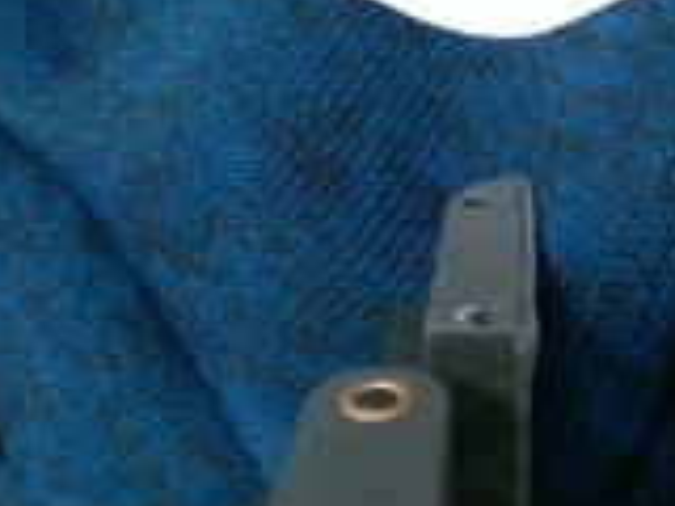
### Out of the fabric at pixel [318, 103] and the point at [73, 335], which one is the farther away?
the point at [73, 335]

### Estimate how far from the lens the point at [310, 69] is.
12.9 centimetres

### camera to the point at [187, 78] distance pls
14.5 centimetres

### Estimate depth: the point at [183, 132].
14.2 centimetres

### Guess how far the point at [116, 293] is from the lens.
15.3 centimetres

### What's the depth of the point at [56, 331] in this frame?
15.7 centimetres

### Report the point-to-point distance between the point at [187, 78] and the fabric at pixel [318, 103].
2.7 centimetres

### How far is the point at [213, 65] from me, looking through this camera?
14.1 centimetres

